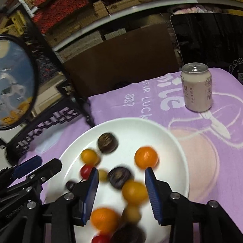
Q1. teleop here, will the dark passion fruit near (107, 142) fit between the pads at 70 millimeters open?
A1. Yes.

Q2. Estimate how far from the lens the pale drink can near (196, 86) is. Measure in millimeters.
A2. 201 millimeters.

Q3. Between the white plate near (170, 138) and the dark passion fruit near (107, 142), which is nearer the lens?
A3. The white plate.

